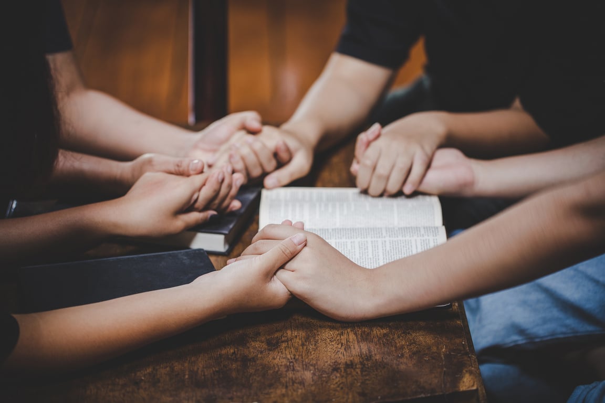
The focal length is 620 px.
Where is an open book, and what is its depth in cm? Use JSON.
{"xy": [358, 220], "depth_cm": 72.2}
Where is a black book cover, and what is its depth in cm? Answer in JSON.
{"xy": [108, 278], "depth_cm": 62.0}
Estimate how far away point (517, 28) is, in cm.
91.3
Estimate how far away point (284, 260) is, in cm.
62.1
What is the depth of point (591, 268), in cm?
71.5
